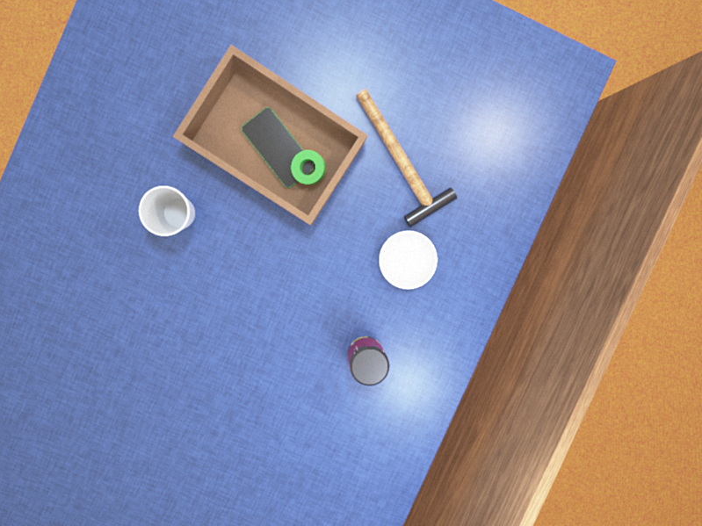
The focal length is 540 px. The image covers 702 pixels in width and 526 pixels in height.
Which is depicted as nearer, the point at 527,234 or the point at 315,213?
the point at 315,213

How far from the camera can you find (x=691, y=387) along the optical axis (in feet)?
6.678

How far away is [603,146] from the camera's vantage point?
120.0cm

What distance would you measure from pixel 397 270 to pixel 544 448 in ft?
1.384

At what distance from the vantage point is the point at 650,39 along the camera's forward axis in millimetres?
1956

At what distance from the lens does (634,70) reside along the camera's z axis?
6.427ft

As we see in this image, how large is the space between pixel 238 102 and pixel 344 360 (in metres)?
0.560

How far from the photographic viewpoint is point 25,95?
6.112 feet

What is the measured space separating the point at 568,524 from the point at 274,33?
199.2 centimetres

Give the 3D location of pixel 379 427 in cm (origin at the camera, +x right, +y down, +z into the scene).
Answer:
(6.0, 34.0, 112.2)

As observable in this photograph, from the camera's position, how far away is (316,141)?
3.545ft

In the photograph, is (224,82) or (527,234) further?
(527,234)

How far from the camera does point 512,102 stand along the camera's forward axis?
3.602 ft

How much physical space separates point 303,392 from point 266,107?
577 mm

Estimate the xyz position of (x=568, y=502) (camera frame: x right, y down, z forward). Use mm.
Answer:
(819, 902, 2037)

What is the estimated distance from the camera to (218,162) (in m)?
1.003

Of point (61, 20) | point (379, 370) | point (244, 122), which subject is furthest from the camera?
point (61, 20)
